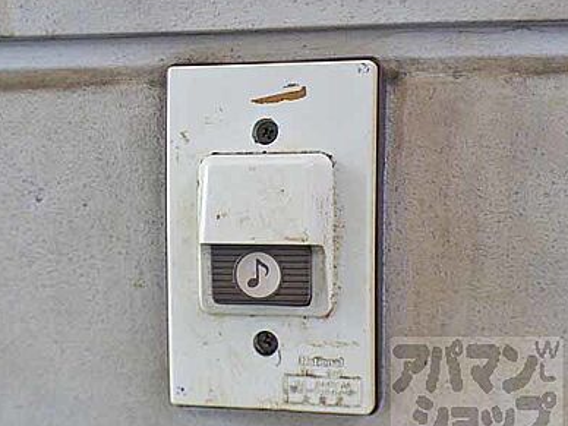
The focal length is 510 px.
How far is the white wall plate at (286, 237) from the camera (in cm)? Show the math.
Endpoints: (272, 63), (272, 410)
Physical size ≈ 11.7 cm
Apparent size = 410 - 63 = 347 px
Depth = focal length · physical size / apparent size = 510 · 11.7 / 347 = 17.2 cm
